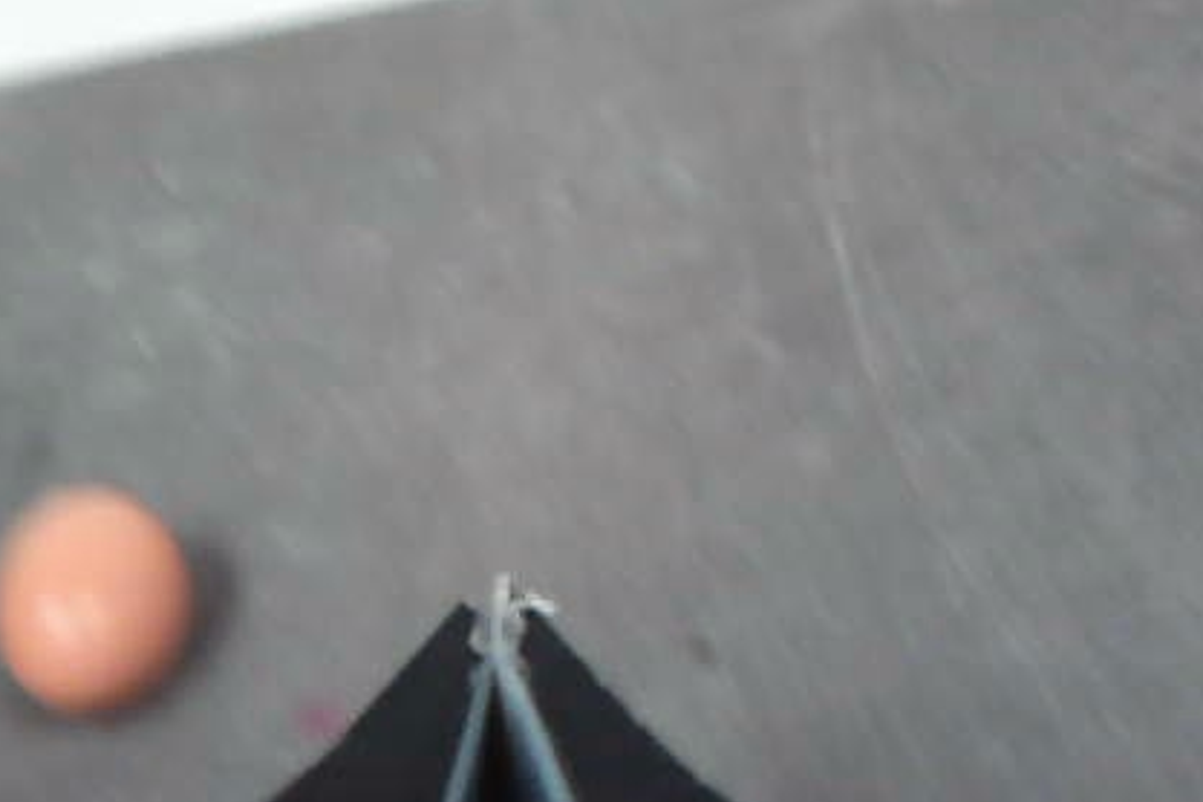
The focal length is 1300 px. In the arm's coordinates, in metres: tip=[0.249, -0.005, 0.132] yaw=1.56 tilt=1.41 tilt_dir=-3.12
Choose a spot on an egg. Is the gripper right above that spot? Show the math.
Egg: pixel (87, 595)
Going straight down, the gripper lands: below the picture
Offset right in the picture ≈ -0.109 m
Offset up in the picture ≈ 0.128 m
Picture right, in the arm's axes = (cos(yaw), sin(yaw)) = (cos(1.56), sin(1.56)) = (0.011, 1.000)
Picture up, in the arm's axes = (-sin(yaw), cos(yaw)) = (-1.000, 0.011)
Move = offset right * picture right + offset up * picture up = -0.109 * (0.011, 1.000) + 0.128 * (-1.000, 0.011) = (-0.129, -0.108) m
New position = tip + move = (0.249, -0.005) + (-0.129, -0.108) = (0.120, -0.113) m
Distance to move = sqrt((-0.129)^2 + (-0.108)^2) = 0.168 m
Lined up (within 0.02 m)? 0.168 >= 0.02, so no
